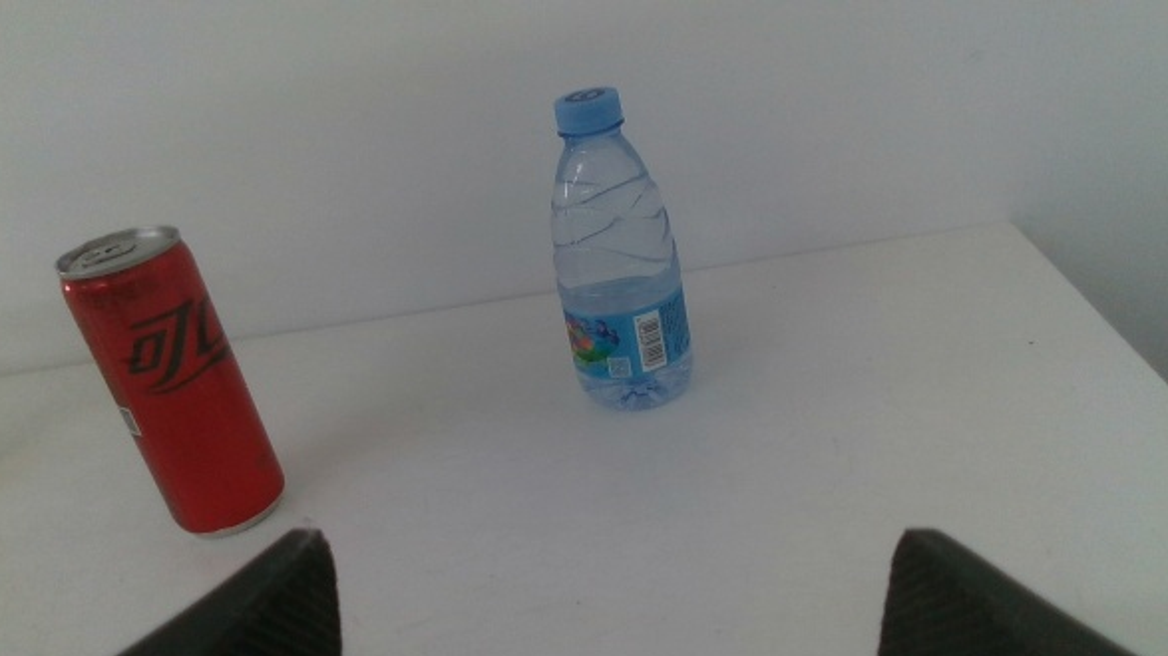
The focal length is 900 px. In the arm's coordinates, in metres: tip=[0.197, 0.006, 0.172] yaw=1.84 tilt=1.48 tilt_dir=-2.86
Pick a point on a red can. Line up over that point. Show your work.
Red can: pixel (168, 378)
Going straight down, the gripper lands: below the picture
Offset right in the picture ≈ -0.201 m
Offset up in the picture ≈ 0.272 m
Picture right, in the arm's axes = (cos(yaw), sin(yaw)) = (cos(1.84), sin(1.84)) = (-0.266, 0.964)
Picture up, in the arm's axes = (-sin(yaw), cos(yaw)) = (-0.964, -0.266)
Move = offset right * picture right + offset up * picture up = -0.201 * (-0.266, 0.964) + 0.272 * (-0.964, -0.266) = (-0.209, -0.266) m
Target = tip + move = (0.197, 0.006) + (-0.209, -0.266) = (-0.012, -0.260) m
Length of the move = sqrt((-0.209)^2 + (-0.266)^2) = 0.338 m
Lined up before the move (within 0.02 m)? 0.338 >= 0.02, so no
